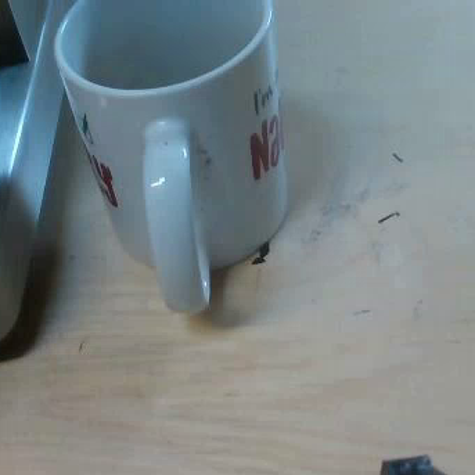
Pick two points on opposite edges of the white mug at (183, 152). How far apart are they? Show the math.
Physical span: about 7.6 cm
Endpoints: (90, 160), (282, 144)
Span in pixels = sqrt((282 - 90)^2 + (160 - 144)^2) = 193 px
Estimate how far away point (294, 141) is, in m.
0.401
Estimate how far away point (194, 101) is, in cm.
29.1
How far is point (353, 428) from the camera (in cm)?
30.6
